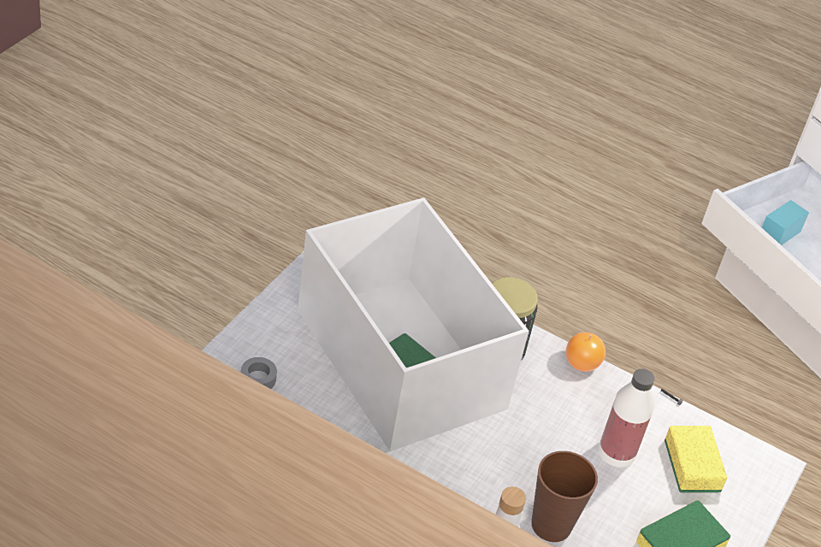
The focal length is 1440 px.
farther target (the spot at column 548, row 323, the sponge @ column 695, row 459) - the spot at column 548, row 323
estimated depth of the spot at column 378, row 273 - 2.25 m
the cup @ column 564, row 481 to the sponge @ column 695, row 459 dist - 0.22 m
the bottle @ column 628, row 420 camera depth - 2.01 m
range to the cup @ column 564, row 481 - 1.97 m
